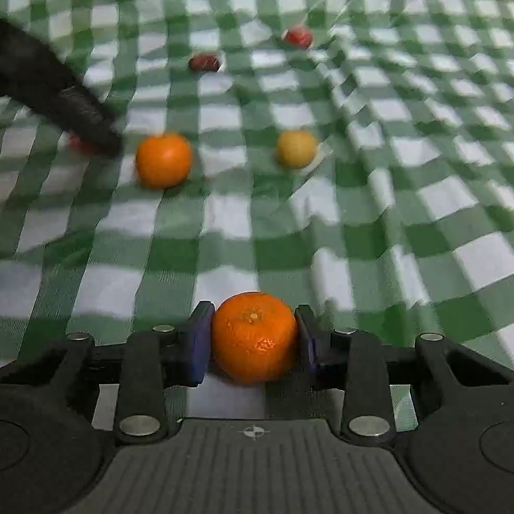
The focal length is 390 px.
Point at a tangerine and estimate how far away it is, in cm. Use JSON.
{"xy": [254, 336], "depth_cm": 12.4}
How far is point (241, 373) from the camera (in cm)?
12.4
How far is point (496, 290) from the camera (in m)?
0.18
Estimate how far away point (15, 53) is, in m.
0.12
